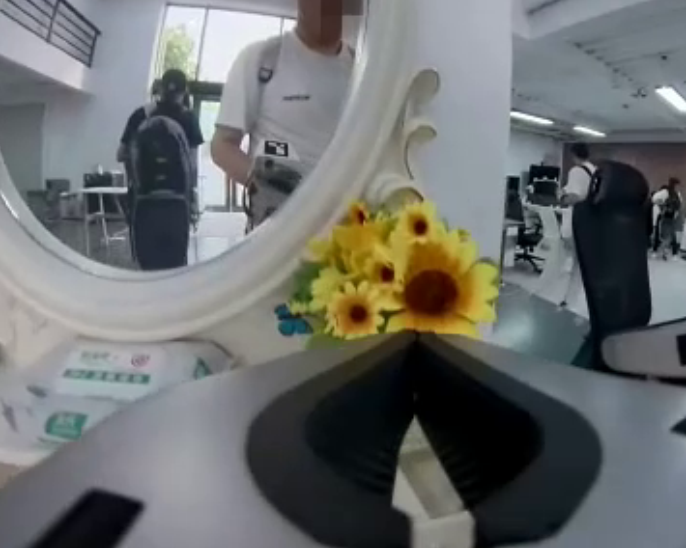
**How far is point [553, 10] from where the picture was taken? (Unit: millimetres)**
about 1348 mm

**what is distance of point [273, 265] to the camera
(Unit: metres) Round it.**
about 0.27 m

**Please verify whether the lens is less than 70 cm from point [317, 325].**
yes

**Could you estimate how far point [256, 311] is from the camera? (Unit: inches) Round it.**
about 12 in

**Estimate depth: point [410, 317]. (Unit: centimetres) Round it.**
about 18 cm

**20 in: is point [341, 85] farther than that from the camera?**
no

